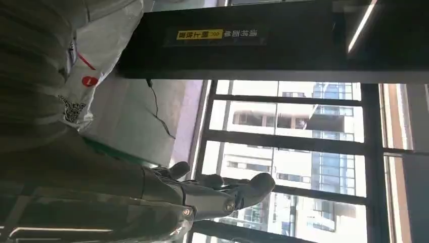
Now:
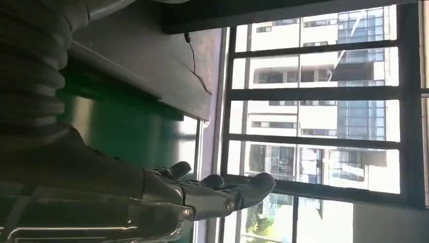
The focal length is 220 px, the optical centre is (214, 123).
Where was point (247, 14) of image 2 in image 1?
[203, 70]
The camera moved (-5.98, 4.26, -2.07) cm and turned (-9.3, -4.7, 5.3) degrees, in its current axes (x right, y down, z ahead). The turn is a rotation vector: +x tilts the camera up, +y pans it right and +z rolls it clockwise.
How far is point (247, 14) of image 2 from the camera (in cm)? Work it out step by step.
In image 1: (203, 70)
Lens distortion: small
Corrected for the turn = (203, 70) rotated by (9.3, 4.7, -5.3) degrees = (214, 31)
Shift in x = 214 - 247 = -33 px
Pixels from centre = 214 - 214 = 0 px
Depth = (focal length * move right - pixels from centre * move ahead) / shift = (220 * (-5.98) - 0 * (-2.07)) / (-33) = (-1315.6 - 0) / (-33) = -1315.6 / (-33) = 39.9 cm
